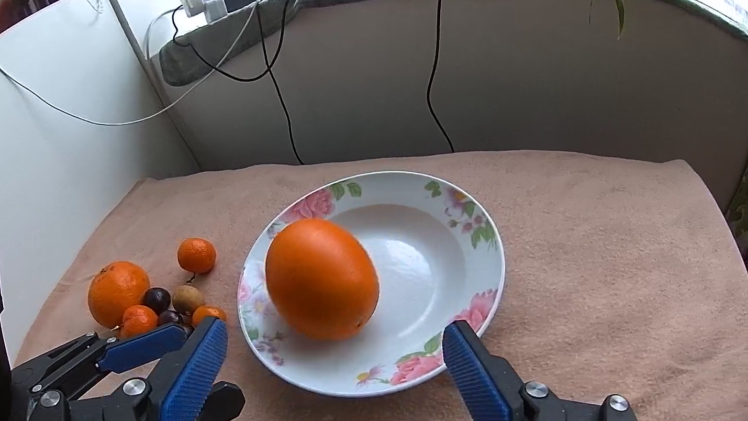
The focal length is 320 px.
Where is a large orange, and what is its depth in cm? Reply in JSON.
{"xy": [323, 285], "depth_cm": 16.9}
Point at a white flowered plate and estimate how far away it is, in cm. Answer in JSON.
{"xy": [433, 244], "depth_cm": 22.4}
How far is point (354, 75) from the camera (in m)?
0.405
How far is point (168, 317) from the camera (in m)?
0.244
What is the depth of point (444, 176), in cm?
28.4
